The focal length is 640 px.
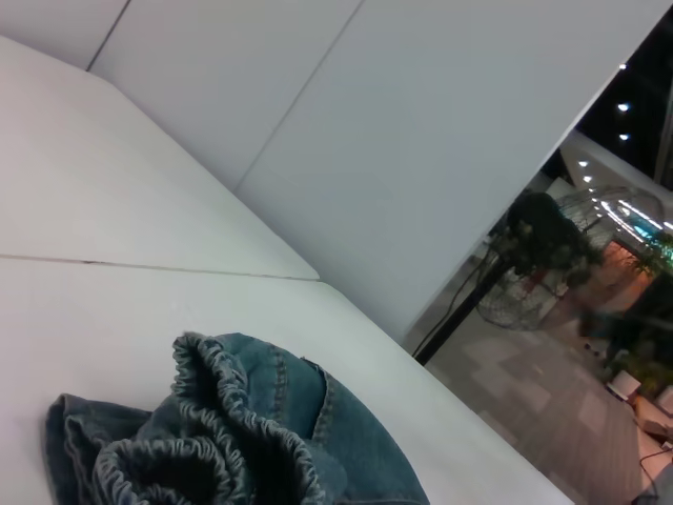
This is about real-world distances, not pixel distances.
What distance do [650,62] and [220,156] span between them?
5253 mm

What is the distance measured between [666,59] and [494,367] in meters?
2.928

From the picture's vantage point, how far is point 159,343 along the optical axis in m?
0.511

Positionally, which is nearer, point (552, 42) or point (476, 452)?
point (476, 452)

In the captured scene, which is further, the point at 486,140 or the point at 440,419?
the point at 486,140

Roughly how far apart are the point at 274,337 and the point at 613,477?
12.566ft

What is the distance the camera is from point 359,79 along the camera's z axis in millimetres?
985

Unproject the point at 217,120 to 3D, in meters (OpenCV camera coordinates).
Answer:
(-0.192, -0.232, 1.095)

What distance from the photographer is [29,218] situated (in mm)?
555

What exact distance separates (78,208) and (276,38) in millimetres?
538

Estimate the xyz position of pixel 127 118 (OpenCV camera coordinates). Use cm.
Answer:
(-33.0, -22.6, 105.3)

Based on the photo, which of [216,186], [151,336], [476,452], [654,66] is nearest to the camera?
[151,336]

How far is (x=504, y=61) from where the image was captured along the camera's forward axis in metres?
0.895

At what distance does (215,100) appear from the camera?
1096mm

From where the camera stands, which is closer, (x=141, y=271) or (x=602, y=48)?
(x=141, y=271)

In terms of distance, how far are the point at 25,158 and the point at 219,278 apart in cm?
22.9

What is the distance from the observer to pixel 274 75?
1.048 meters

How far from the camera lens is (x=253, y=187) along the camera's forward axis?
106.2cm

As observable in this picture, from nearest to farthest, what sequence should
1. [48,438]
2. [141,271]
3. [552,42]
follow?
[48,438] < [141,271] < [552,42]

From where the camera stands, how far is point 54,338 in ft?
1.421

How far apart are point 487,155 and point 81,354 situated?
2.125 feet

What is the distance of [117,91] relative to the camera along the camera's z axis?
3.836 ft

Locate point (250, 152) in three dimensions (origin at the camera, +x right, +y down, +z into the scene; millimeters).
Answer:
(-131, -175, 1068)
